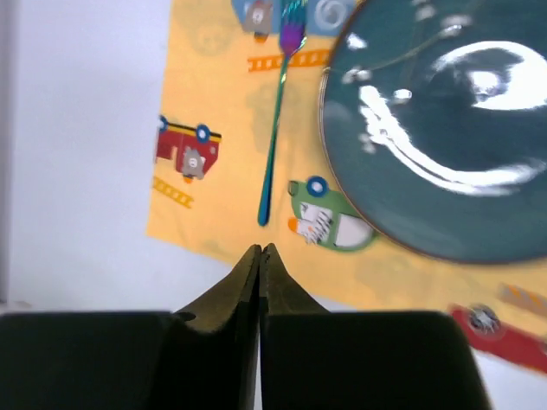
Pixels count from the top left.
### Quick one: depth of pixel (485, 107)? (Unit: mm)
230 mm

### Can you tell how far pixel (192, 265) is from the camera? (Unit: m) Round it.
0.36 m

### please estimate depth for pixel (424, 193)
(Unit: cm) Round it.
25 cm

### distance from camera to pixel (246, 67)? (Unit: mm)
308 mm

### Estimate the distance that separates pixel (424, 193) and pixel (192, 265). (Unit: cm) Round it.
23 cm

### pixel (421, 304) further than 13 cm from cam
yes

